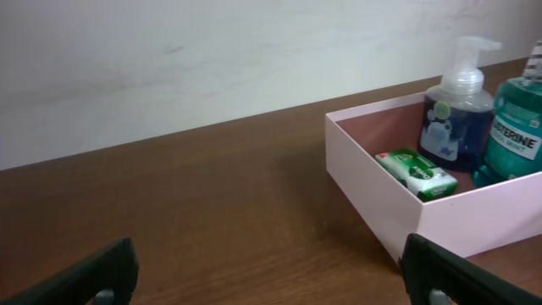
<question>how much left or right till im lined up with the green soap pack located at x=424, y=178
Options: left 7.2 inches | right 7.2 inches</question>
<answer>right 7.2 inches</answer>
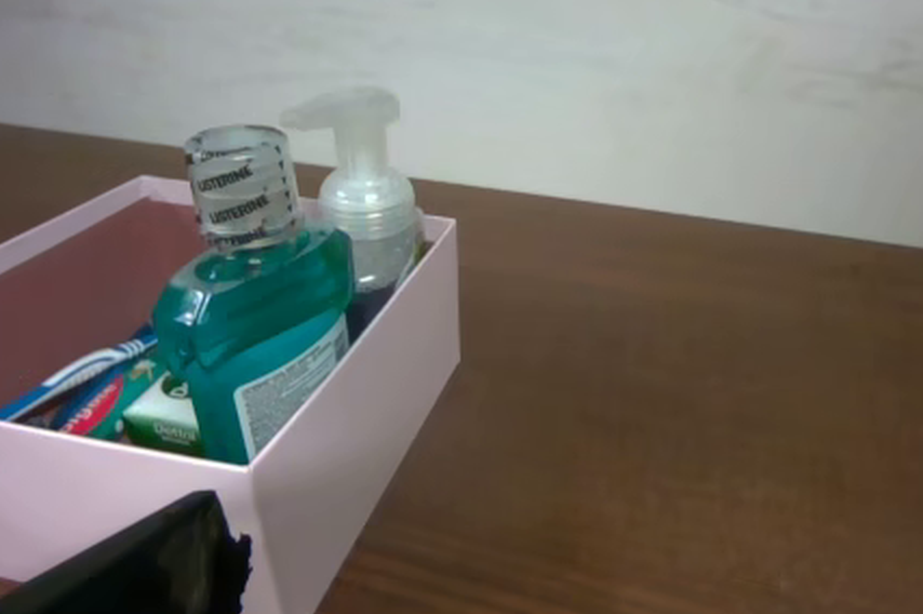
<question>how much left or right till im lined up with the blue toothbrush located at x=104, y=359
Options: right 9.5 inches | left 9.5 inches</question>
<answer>left 9.5 inches</answer>
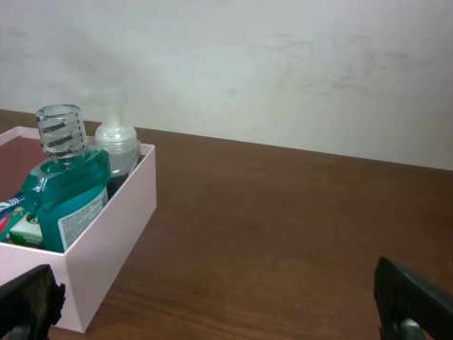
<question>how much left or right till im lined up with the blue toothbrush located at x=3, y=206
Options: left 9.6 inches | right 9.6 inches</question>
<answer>left 9.6 inches</answer>
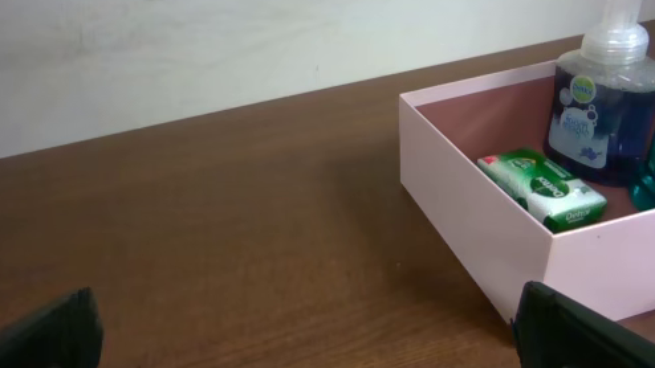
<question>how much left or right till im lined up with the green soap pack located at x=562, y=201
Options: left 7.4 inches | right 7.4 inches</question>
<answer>right 7.4 inches</answer>
